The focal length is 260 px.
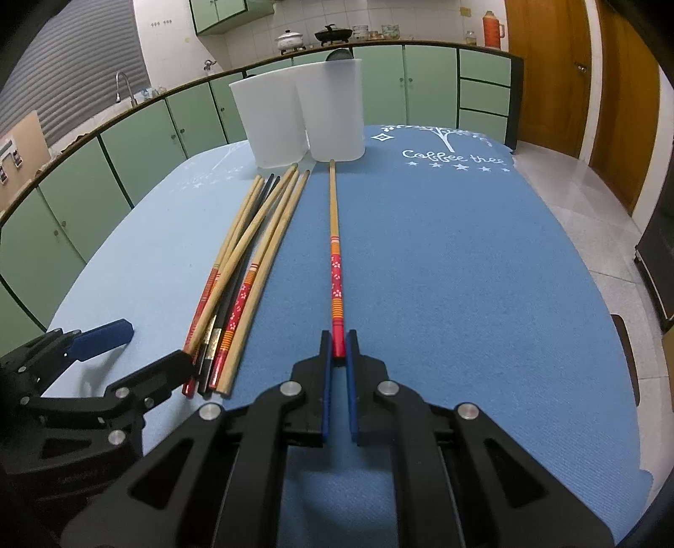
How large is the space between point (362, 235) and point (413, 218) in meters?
0.04

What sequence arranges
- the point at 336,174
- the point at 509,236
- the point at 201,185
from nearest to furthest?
the point at 509,236
the point at 336,174
the point at 201,185

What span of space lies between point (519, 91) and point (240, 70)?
212.7 cm

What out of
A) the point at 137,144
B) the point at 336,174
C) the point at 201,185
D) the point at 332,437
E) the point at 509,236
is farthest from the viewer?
the point at 137,144

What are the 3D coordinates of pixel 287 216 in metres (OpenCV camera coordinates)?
(-0.041, -0.049, 0.206)

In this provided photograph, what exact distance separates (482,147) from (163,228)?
42.3 centimetres

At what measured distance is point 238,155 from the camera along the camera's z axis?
1.185ft

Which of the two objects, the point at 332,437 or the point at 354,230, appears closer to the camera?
the point at 332,437

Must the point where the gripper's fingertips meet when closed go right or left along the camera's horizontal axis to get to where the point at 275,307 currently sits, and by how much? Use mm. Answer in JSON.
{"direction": "left", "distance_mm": 38}

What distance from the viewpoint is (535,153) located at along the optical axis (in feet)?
4.81

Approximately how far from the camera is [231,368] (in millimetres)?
120

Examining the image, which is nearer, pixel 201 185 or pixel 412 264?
pixel 412 264

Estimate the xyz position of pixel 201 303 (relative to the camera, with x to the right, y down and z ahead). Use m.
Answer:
(-0.090, 0.018, 0.154)

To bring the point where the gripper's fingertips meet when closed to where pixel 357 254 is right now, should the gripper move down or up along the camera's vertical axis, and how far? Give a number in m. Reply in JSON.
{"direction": "up", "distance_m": 0.051}

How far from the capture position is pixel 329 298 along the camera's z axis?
0.15m

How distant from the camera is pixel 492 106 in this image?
1241mm

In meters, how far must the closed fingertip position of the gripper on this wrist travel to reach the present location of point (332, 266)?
0.05

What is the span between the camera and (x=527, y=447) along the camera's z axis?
7.4 cm

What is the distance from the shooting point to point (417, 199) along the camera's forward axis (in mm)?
208

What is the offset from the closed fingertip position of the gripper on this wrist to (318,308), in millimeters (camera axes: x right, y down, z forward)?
(-12, -18, 17)

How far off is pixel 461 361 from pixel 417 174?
0.19 m

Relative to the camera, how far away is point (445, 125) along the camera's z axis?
150.2cm

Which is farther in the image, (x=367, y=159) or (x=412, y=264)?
(x=367, y=159)

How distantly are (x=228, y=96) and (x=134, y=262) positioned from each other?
6.607 ft

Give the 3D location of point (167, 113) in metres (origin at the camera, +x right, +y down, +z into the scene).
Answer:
(-1.032, -0.983, 1.078)

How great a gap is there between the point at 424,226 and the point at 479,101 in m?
1.81

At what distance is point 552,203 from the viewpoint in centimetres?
100.3
